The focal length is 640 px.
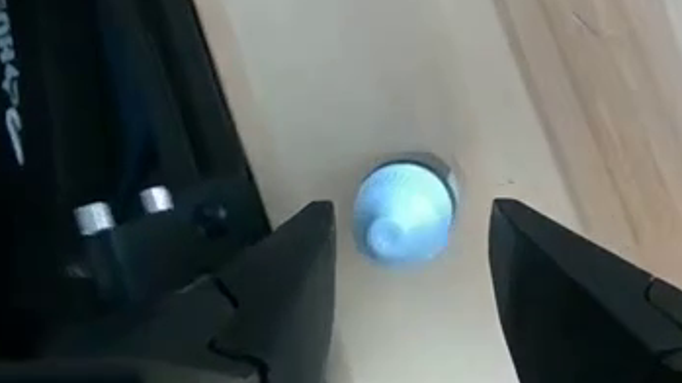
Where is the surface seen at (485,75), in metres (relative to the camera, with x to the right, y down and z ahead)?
(0.031, -0.025, 0.134)

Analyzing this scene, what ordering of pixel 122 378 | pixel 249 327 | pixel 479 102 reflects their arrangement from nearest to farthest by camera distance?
pixel 122 378, pixel 249 327, pixel 479 102

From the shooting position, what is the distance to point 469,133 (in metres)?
0.14

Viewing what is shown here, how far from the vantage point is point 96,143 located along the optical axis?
5.94 inches

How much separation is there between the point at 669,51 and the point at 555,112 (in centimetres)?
2.6

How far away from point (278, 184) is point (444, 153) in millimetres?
39

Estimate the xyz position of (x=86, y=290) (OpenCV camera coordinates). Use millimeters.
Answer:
(-43, 16, 110)

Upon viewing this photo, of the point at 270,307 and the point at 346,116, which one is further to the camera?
the point at 346,116

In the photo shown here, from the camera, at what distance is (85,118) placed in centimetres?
15.1

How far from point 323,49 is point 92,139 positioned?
5.9cm

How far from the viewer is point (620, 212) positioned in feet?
0.43

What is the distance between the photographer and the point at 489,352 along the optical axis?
0.467ft

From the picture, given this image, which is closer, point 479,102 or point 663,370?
point 663,370

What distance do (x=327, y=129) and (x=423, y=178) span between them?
0.117 feet

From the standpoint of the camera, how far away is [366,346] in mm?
148

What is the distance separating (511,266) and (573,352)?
0.066ft

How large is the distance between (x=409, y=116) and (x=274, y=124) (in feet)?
0.10

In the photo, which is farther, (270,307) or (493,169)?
(493,169)

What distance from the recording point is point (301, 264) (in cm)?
8.1

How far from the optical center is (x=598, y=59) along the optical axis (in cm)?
12.8

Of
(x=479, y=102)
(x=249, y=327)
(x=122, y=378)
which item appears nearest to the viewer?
(x=122, y=378)

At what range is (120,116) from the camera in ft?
0.49

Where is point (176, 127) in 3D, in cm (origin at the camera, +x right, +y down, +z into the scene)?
(-3.8, -1.5, 14.8)
